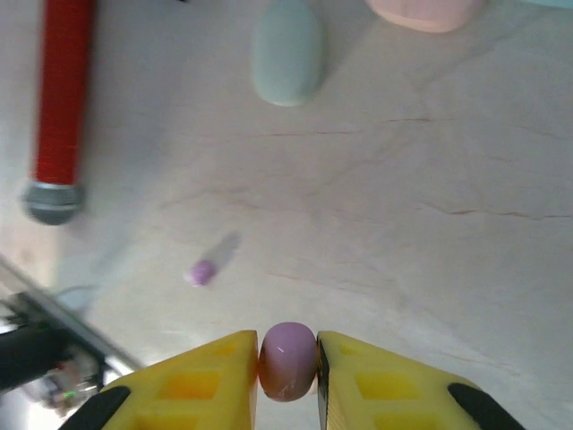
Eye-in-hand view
From the viewpoint of this photo, the spot at pixel (89, 345) is 40.4 cm away.
Compared with the spot at pixel (108, 350), the spot at pixel (18, 187) is farther from the lens by 6.5 cm.
The spot at pixel (315, 182) sits 23.1 cm from the camera.
